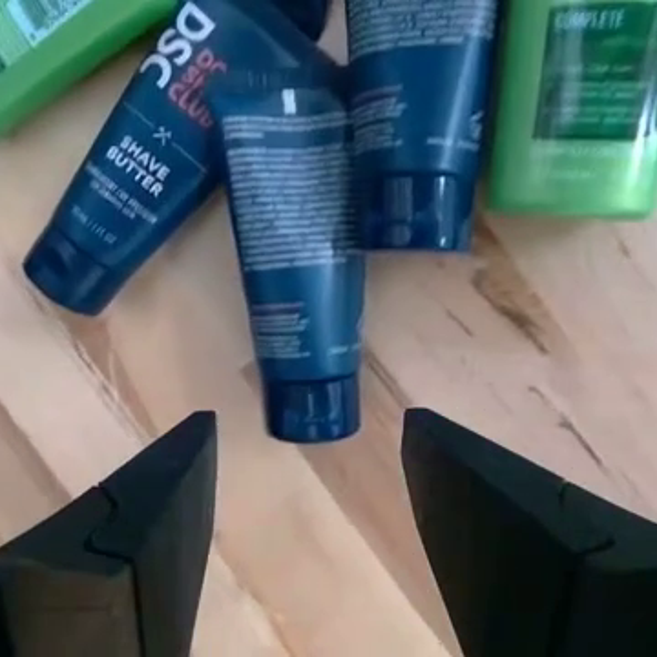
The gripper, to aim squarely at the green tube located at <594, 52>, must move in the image up.
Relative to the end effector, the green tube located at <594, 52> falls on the right.
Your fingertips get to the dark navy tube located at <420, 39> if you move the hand 0.025 metres right, 0.070 metres up and 0.053 metres forward.
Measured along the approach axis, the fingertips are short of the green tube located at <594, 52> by 0.038 metres.
